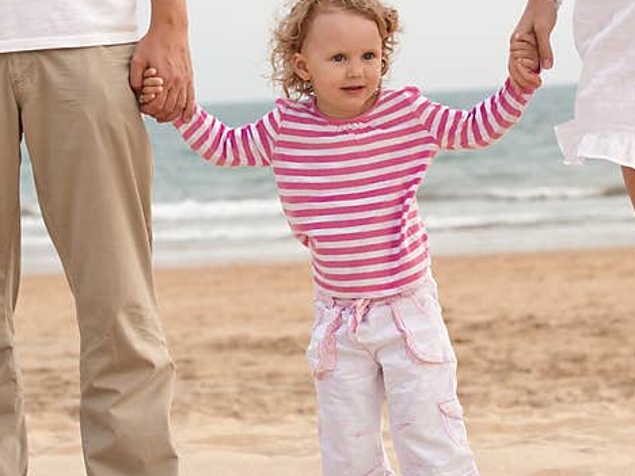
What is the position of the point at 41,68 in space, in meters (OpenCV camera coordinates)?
(-0.61, -0.37, 2.98)

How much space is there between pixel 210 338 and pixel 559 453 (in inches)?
154

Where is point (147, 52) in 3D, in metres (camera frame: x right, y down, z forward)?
(-0.38, -0.42, 3.06)

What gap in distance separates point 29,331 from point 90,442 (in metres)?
5.94

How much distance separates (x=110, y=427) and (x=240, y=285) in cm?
790

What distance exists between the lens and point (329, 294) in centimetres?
320

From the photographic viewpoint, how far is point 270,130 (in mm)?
3261

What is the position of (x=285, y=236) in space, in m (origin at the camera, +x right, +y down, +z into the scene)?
(-0.36, -0.02, 15.37)

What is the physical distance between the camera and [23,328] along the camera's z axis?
899 centimetres

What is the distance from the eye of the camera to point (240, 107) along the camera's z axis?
55533 mm

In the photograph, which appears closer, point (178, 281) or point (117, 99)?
point (117, 99)

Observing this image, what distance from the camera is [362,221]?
3.16m

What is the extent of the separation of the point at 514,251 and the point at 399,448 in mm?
10011

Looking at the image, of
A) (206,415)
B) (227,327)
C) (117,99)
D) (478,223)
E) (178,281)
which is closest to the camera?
(117,99)

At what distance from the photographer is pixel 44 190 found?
10.1 feet

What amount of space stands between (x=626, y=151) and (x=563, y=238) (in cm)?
1139

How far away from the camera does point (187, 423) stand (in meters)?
5.81

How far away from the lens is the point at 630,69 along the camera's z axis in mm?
2945

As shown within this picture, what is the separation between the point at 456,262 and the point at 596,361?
5.07m

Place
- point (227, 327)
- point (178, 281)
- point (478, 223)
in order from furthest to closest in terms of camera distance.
point (478, 223) > point (178, 281) > point (227, 327)

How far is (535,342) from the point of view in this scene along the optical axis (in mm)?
7583

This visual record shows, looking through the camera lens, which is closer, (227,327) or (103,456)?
(103,456)

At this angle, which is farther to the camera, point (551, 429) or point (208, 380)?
point (208, 380)
